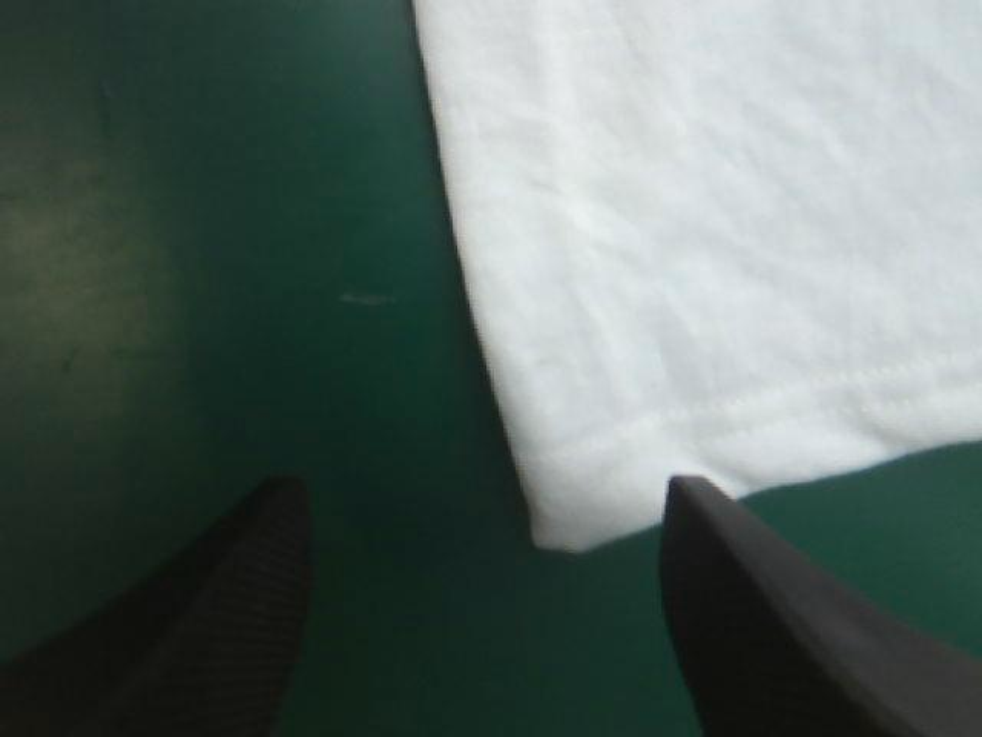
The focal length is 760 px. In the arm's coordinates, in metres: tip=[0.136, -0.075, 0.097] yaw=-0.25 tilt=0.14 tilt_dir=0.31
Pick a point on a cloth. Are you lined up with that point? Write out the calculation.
Cloth: pixel (717, 198)
Where the gripper would land: (478, 462)
Offset right in the image ~ 0.043 m
Offset up in the image ~ 0.048 m
Image right, in the arm's axes = (cos(yaw), sin(yaw)) = (cos(-0.25), sin(-0.25)) = (0.969, -0.247)
Image up, in the arm's axes = (-sin(yaw), cos(yaw)) = (0.247, 0.969)
Move = offset right * image right + offset up * image up = 0.043 * (0.969, -0.247) + 0.048 * (0.247, 0.969) = (0.054, 0.036) m
Target = tip + move = (0.136, -0.075) + (0.054, 0.036) = (0.190, -0.039) m
Distance to move = sqrt(0.054**2 + 0.036**2) = 0.065 m
Lined up (within 0.02 m)? 0.065 >= 0.02, so no
